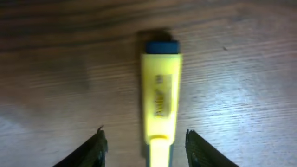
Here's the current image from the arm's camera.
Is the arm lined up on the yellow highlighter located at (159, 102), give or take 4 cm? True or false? true
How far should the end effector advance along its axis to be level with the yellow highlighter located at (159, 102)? Still 0.021 m.
